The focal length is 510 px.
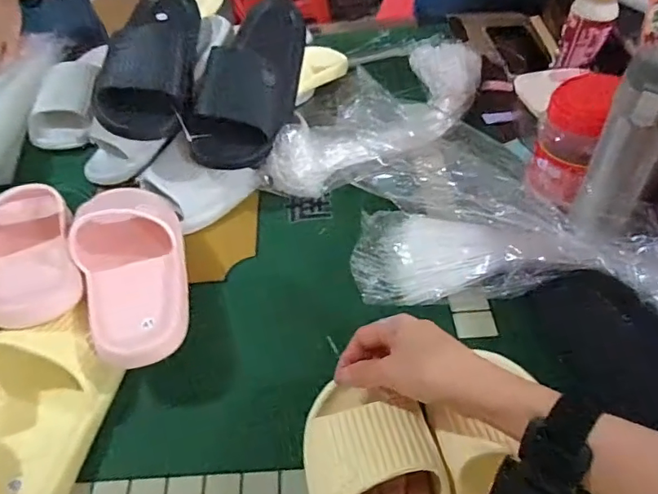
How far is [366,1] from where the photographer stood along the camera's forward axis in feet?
7.876

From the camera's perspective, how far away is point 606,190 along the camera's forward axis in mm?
464

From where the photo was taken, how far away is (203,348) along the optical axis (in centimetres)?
49.5

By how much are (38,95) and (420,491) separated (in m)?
0.760

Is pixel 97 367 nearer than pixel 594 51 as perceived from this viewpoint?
Yes

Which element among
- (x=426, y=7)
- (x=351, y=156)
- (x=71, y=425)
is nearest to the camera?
(x=71, y=425)

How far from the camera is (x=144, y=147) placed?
64.2 centimetres

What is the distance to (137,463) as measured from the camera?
0.428m

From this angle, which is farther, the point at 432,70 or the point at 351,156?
the point at 432,70

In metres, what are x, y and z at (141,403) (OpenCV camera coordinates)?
(-0.171, 0.142, 0.461)

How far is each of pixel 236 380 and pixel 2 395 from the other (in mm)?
206

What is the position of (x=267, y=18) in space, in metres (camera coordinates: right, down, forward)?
(-0.081, -0.304, 0.670)

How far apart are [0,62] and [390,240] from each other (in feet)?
2.382

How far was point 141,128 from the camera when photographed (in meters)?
0.587

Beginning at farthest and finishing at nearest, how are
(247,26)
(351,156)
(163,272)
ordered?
1. (247,26)
2. (351,156)
3. (163,272)

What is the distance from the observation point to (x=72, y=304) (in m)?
0.482

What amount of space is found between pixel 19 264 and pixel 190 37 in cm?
36.2

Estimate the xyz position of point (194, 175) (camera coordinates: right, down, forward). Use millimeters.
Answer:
(-161, -86, 605)

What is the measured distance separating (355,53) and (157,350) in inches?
23.33

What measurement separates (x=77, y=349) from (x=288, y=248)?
0.795 feet

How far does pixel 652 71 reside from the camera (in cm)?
38.6

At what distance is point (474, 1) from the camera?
2.995ft

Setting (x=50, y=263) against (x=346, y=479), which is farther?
(x=50, y=263)
